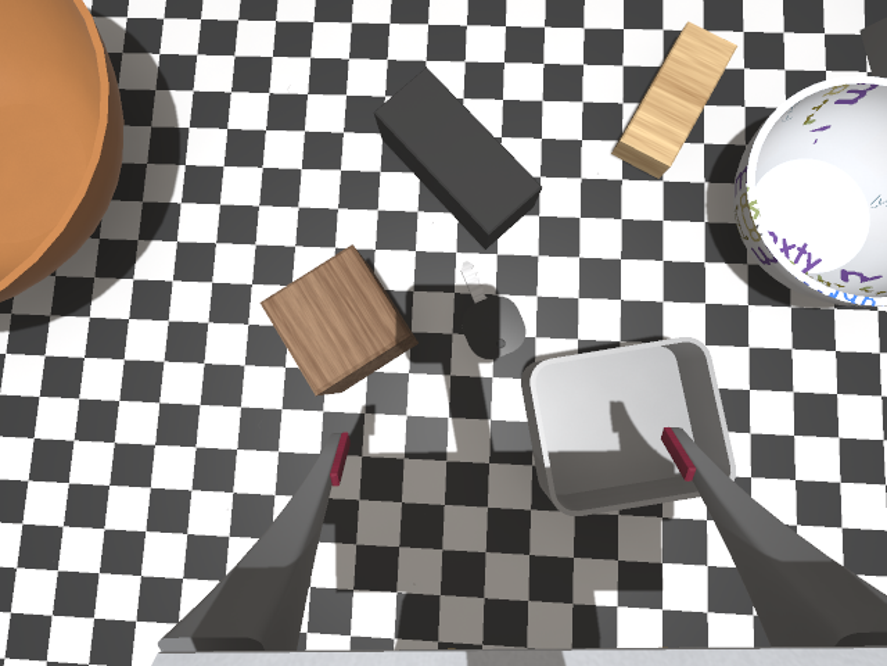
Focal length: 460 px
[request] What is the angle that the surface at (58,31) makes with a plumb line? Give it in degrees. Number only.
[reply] 37
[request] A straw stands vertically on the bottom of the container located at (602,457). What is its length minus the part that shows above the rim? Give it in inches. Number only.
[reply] 0.9
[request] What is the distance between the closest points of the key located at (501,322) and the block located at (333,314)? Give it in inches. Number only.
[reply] 0.8
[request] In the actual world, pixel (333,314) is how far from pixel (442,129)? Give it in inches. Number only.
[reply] 3.6
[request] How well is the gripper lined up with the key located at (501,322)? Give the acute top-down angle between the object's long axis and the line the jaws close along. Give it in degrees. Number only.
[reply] 68
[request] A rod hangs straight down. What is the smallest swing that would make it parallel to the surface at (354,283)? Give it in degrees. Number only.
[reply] 90
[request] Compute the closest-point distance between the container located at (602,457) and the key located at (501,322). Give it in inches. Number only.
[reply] 0.4
